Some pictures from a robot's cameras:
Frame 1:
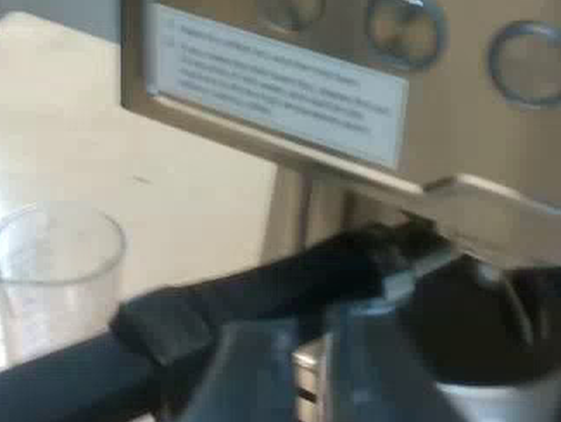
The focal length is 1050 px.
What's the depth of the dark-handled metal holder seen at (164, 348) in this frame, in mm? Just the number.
253
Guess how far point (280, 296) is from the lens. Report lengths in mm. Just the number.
272
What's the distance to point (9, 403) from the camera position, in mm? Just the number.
241
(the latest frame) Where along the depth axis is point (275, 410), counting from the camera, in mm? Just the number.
94
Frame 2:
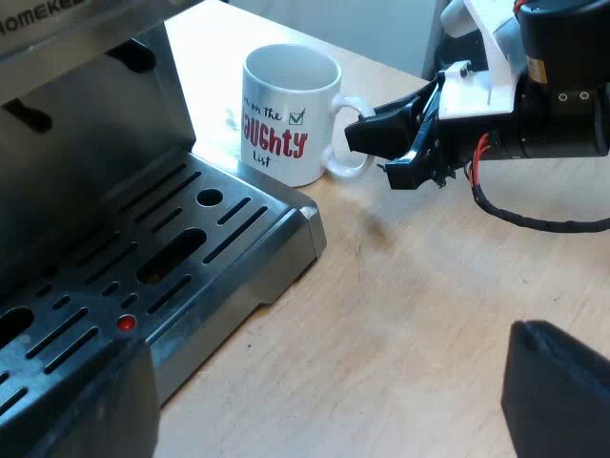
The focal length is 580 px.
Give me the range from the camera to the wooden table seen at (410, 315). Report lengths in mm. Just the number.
424
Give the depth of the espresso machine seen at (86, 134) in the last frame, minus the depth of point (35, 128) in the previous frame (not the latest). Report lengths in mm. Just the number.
-316
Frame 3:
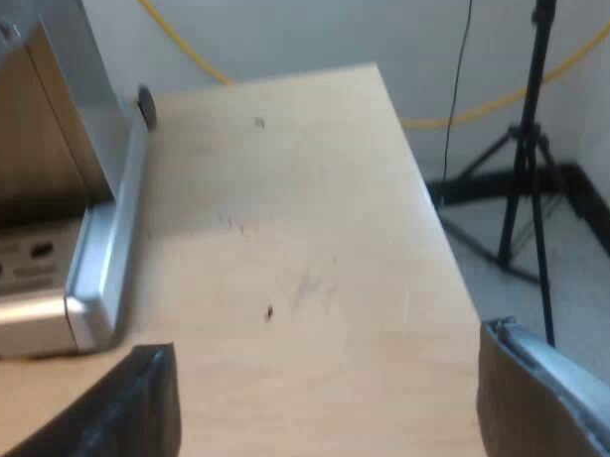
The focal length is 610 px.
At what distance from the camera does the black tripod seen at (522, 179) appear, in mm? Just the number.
1343
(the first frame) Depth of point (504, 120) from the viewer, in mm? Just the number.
234
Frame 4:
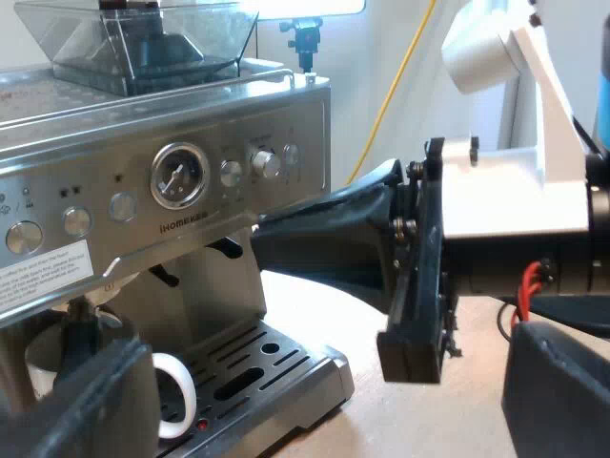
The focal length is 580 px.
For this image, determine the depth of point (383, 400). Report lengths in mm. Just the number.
598
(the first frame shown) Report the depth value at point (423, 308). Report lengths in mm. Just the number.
333
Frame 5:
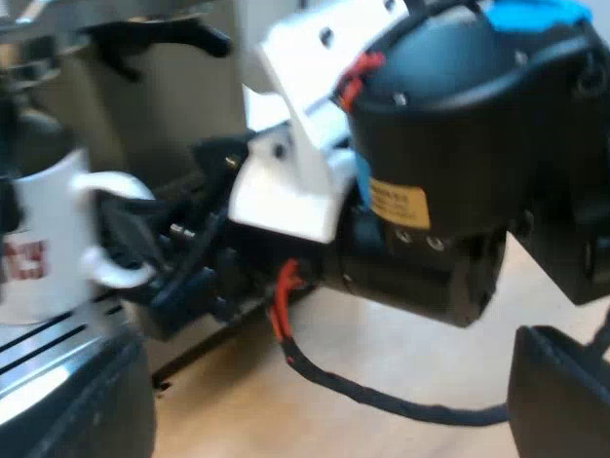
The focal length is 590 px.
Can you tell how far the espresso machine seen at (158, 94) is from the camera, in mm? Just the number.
429
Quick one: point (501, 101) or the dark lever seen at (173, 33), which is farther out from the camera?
dark lever seen at (173, 33)
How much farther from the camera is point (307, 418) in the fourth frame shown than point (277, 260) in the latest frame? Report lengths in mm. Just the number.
291
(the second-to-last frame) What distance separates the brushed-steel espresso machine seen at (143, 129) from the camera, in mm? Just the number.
355
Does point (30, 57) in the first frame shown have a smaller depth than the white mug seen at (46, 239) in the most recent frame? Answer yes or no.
no
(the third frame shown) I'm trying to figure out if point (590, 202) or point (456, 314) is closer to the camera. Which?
point (456, 314)
